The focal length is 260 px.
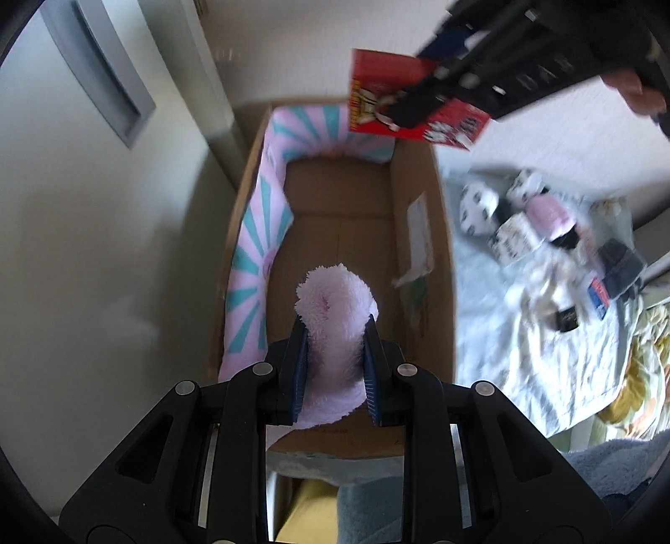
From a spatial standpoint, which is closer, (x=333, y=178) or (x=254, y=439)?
(x=254, y=439)

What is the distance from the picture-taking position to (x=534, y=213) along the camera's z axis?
305mm

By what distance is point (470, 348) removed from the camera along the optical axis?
0.882ft

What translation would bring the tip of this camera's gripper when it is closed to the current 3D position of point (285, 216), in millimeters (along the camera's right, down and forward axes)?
(-53, -98, 150)

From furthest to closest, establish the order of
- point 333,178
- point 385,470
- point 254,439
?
point 333,178 → point 385,470 → point 254,439

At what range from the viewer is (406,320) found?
253 mm

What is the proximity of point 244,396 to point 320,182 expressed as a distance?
0.291 metres

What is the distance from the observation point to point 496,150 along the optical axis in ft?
0.896

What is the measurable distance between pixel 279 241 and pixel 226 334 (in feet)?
0.436

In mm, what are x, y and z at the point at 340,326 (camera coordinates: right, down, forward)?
(3, 23, 107)

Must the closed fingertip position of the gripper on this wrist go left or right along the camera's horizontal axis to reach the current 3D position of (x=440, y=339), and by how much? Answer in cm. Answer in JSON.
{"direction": "right", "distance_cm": 8.4}

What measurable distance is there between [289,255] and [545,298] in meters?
0.372

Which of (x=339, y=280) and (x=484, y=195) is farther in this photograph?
(x=484, y=195)

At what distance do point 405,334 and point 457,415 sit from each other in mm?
192

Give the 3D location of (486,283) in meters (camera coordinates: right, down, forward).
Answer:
(0.199, 0.013, 0.292)

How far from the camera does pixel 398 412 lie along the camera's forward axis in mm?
66

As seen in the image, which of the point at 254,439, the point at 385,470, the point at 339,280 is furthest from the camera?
the point at 385,470

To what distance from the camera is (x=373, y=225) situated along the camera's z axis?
0.983 ft

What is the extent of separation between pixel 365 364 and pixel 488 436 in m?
0.060

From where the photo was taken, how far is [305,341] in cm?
10.3

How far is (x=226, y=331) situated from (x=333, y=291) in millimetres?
106

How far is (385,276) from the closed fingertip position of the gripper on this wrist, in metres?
0.163

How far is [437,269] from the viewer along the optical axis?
0.636ft

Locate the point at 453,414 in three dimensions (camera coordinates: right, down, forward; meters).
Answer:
(0.038, 0.045, 0.066)

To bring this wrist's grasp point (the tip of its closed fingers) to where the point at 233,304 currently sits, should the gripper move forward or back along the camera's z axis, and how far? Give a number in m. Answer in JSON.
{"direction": "forward", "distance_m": 0.061}

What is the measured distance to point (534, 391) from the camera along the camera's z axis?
9.71 inches
